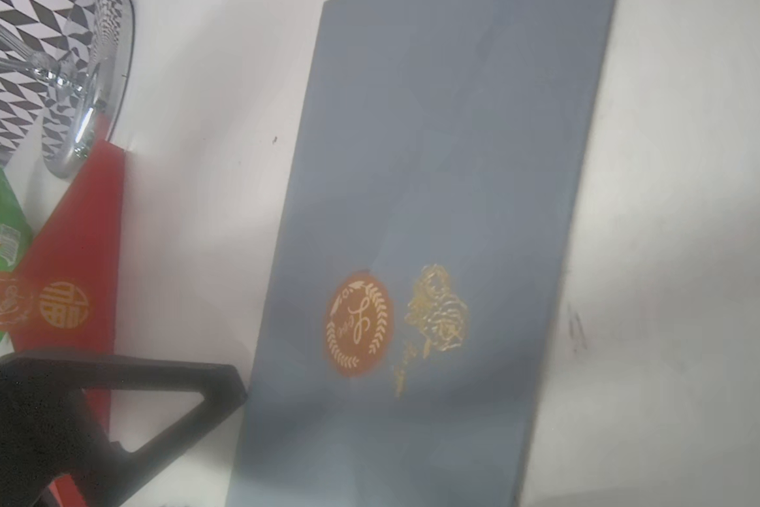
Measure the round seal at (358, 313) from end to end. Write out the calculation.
True span ≈ 2.9 cm
Opposite edges: (358, 272), (358, 374)
Apparent span = 374 - 272 = 102 px
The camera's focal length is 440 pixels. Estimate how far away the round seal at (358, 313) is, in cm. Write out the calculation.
Distance from the camera = focal length * true span / apparent span = 440 * 2.9 / 102 = 12.5 cm
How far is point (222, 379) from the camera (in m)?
0.161
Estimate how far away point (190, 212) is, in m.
0.222
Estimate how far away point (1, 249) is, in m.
0.393
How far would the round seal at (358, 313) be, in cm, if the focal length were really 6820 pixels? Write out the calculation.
Distance from the camera = focal length * true span / apparent span = 6820 * 2.9 / 102 = 193.9 cm
